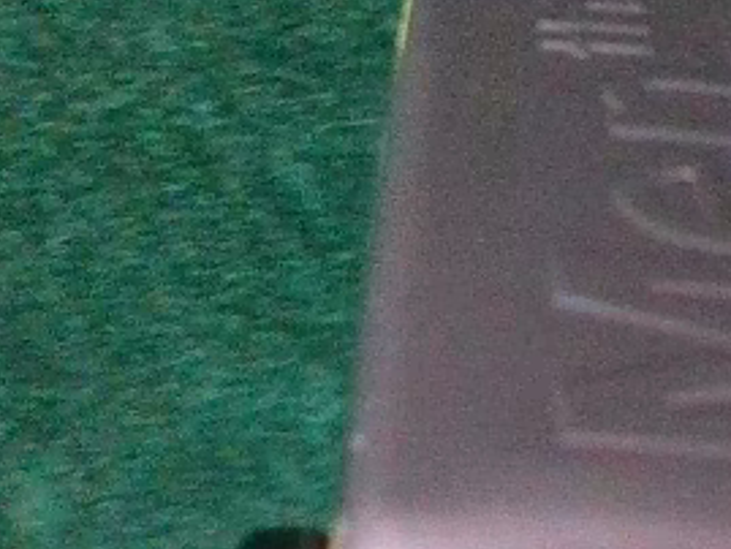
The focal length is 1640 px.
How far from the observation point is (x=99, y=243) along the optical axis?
26.7 centimetres

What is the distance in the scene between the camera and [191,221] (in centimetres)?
26.4

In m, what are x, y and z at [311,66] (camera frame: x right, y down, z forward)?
(-0.008, -0.032, 0.254)

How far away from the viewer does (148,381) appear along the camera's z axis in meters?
0.274

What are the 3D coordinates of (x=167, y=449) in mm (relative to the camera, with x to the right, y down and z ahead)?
(-32, 29, 277)

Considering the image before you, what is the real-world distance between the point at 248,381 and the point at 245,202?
0.100ft

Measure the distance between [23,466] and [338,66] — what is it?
8.6cm

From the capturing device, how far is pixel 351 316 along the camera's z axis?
26.7 centimetres

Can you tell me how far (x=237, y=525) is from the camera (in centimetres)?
28.1

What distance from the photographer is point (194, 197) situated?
0.863 feet

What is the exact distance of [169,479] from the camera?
27.9 centimetres

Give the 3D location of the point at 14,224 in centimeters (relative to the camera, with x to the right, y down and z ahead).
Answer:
(-5.5, -0.8, 26.7)

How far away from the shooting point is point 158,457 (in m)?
0.278

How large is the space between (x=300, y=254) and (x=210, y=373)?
0.025 meters

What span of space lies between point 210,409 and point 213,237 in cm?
2.9

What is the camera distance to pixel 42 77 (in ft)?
0.851
